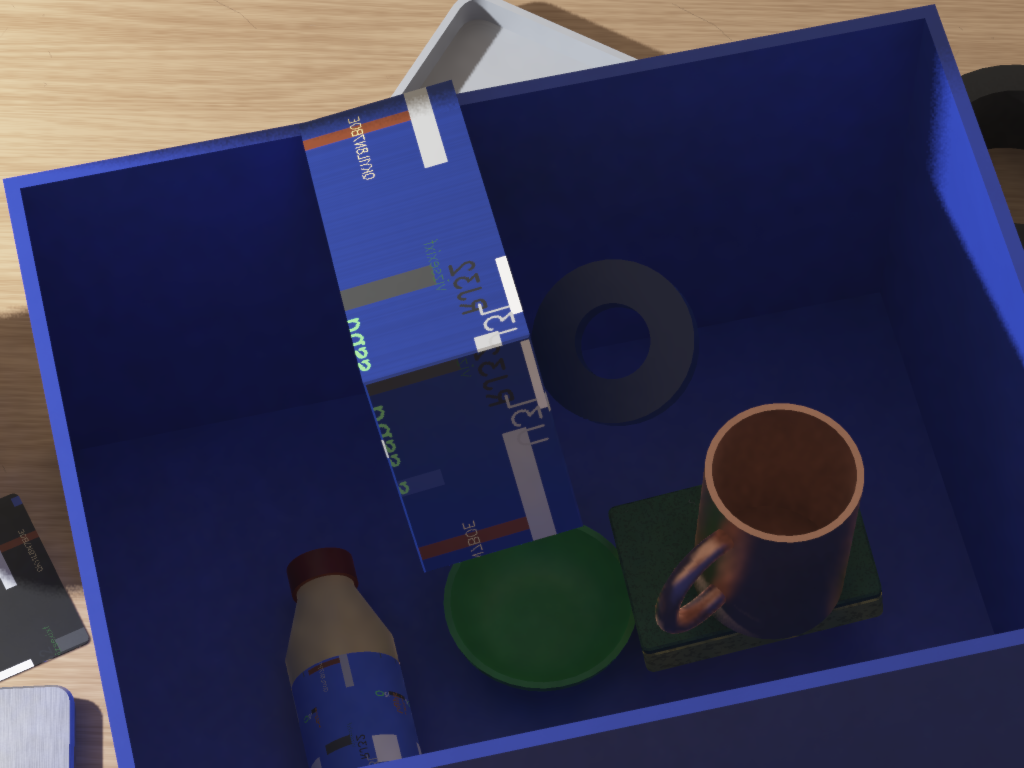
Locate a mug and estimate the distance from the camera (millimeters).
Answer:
(774, 494), 1629 millimeters

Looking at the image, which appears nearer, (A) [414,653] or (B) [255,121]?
(A) [414,653]

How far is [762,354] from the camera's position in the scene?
176.5cm

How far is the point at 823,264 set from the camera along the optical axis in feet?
5.741

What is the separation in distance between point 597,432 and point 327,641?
0.607 feet

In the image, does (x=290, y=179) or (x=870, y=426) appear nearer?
(x=290, y=179)

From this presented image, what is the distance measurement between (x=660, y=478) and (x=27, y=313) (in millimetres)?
310

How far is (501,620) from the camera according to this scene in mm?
1688

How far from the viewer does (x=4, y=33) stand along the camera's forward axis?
6.111ft

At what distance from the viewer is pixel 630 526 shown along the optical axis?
1.649m

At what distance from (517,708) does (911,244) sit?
27.5cm

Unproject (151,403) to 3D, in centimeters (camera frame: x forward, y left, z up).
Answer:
(171.8, 16.4, -0.9)

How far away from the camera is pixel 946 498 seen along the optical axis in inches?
67.95

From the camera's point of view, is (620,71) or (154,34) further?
(154,34)

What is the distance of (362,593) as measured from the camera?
1700 millimetres

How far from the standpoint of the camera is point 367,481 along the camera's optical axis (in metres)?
1.729

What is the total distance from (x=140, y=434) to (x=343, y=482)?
0.318 feet

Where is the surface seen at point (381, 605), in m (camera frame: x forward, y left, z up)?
(1.697, 0.059, -0.100)
